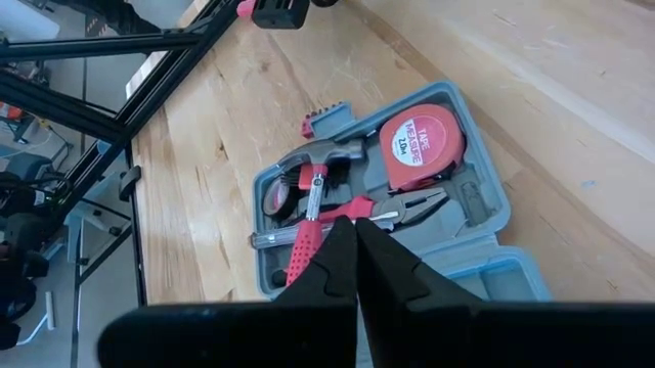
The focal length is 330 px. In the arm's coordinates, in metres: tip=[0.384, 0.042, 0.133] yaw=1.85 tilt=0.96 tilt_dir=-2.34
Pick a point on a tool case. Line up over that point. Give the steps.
Tool case: pixel (451, 239)
Where the gripper would land: (469, 288)
Offset right in the picture ≈ 0.000 m
Offset up in the picture ≈ 0.026 m
Picture right, in the arm's axes = (cos(yaw), sin(yaw)) = (cos(1.85), sin(1.85)) = (-0.276, 0.961)
Picture up, in the arm's axes = (-sin(yaw), cos(yaw)) = (-0.961, -0.276)
Move = offset right × picture right + offset up × picture up = 0.000 × (-0.276, 0.961) + 0.026 × (-0.961, -0.276) = (-0.025, -0.007) m
Target = tip + move = (0.384, 0.042) + (-0.025, -0.007) = (0.359, 0.035) m
Length of the move = √((-0.025)² + (-0.007)²) = 0.026 m
Lined up before the move (within 0.02 m)? 0.026 ≥ 0.02, so no
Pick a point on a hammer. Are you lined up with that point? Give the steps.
Hammer: pixel (319, 152)
Where the gripper would land: (469, 288)
Offset right in the picture ≈ -0.093 m
Offset up in the picture ≈ 0.112 m
Picture right, in the arm's axes = (cos(yaw), sin(yaw)) = (cos(1.85), sin(1.85)) = (-0.276, 0.961)
Picture up, in the arm's axes = (-sin(yaw), cos(yaw)) = (-0.961, -0.276)
Move = offset right × picture right + offset up × picture up = -0.093 × (-0.276, 0.961) + 0.112 × (-0.961, -0.276) = (-0.082, -0.120) m
Target = tip + move = (0.384, 0.042) + (-0.082, -0.120) = (0.302, -0.078) m
Length of the move = √((-0.082)² + (-0.120)²) = 0.145 m
Lined up (within 0.02 m)? 0.145 ≥ 0.02, so no
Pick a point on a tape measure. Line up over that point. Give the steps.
Tape measure: pixel (422, 137)
Where the gripper would land: (469, 288)
Offset right in the picture ≈ -0.009 m
Offset up in the picture ≈ 0.102 m
Picture right, in the arm's axes = (cos(yaw), sin(yaw)) = (cos(1.85), sin(1.85)) = (-0.276, 0.961)
Picture up, in the arm's axes = (-sin(yaw), cos(yaw)) = (-0.961, -0.276)
Move = offset right × picture right + offset up × picture up = -0.009 × (-0.276, 0.961) + 0.102 × (-0.961, -0.276) = (-0.096, -0.037) m
Target = tip + move = (0.384, 0.042) + (-0.096, -0.037) = (0.288, 0.005) m
Length of the move = √((-0.096)² + (-0.037)²) = 0.103 m
Lined up before the move (within 0.02 m)? 0.103 ≥ 0.02, so no
